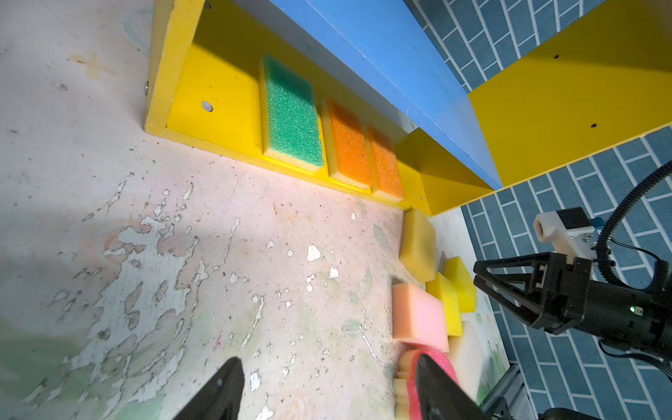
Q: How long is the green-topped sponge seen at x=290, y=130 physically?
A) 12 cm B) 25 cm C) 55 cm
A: A) 12 cm
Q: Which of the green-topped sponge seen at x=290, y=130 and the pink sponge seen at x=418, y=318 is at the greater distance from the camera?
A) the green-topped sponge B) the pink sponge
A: B) the pink sponge
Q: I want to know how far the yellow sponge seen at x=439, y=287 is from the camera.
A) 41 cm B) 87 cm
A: A) 41 cm
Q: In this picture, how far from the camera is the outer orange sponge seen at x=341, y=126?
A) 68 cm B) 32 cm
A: B) 32 cm
